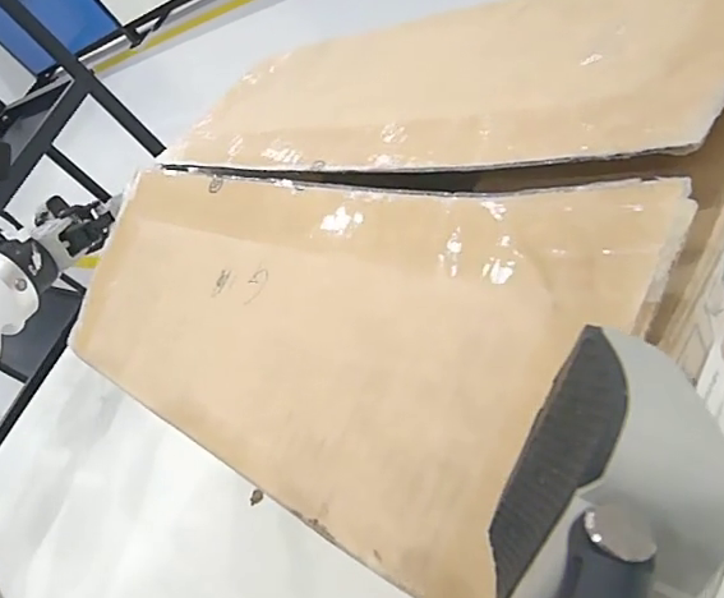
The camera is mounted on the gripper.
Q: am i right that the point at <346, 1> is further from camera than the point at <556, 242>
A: Yes.
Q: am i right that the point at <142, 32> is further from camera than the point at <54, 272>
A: Yes.
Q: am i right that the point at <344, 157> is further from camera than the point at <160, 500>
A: No.
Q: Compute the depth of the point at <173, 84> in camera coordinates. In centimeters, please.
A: 277.4
